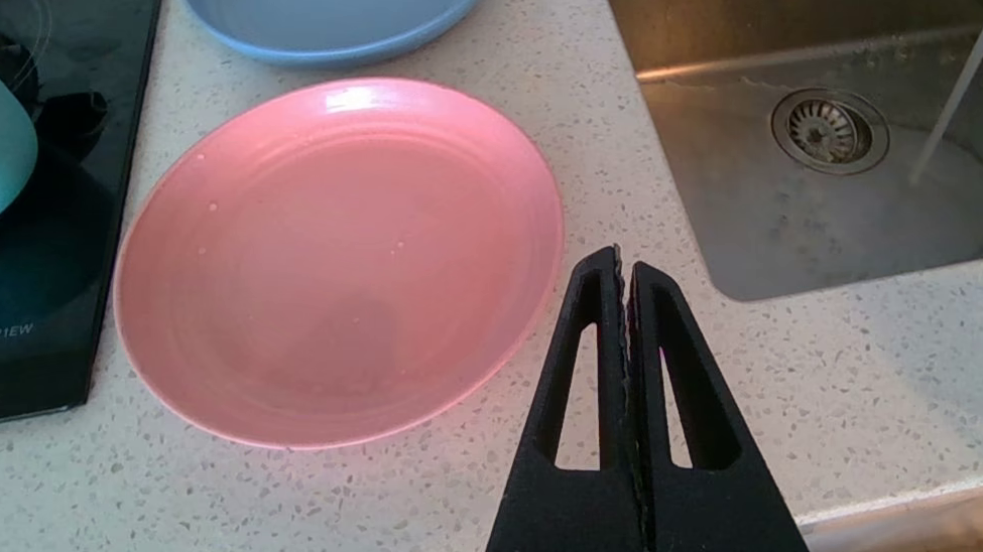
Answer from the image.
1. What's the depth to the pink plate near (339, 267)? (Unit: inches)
About 12.3 in
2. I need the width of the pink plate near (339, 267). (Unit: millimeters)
About 197 mm
